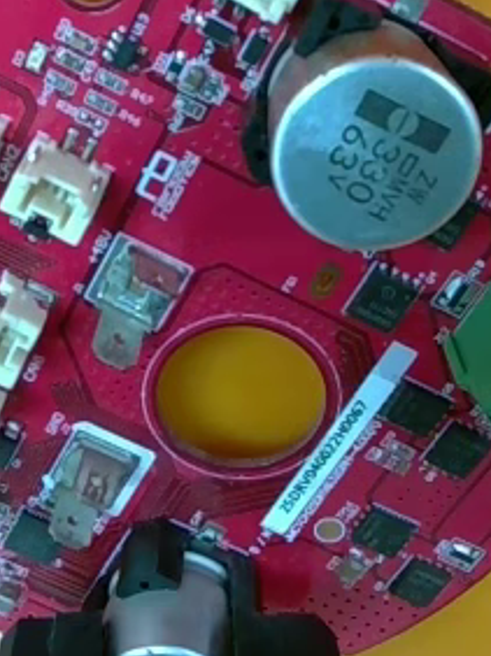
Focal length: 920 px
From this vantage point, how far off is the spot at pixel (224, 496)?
About 11.0 cm from the camera.

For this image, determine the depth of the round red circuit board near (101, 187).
That's 9.1 cm.

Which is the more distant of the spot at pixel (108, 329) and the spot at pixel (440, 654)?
Farther: the spot at pixel (440, 654)

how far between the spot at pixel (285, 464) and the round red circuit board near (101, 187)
I get 4.0 cm.

